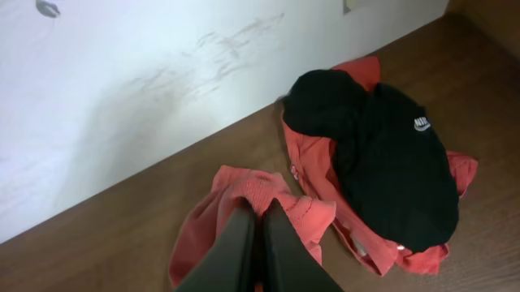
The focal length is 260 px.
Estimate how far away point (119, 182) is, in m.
0.58
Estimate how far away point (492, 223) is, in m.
0.36
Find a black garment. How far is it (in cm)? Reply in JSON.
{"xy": [391, 159], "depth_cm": 37.2}
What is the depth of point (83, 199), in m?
0.58
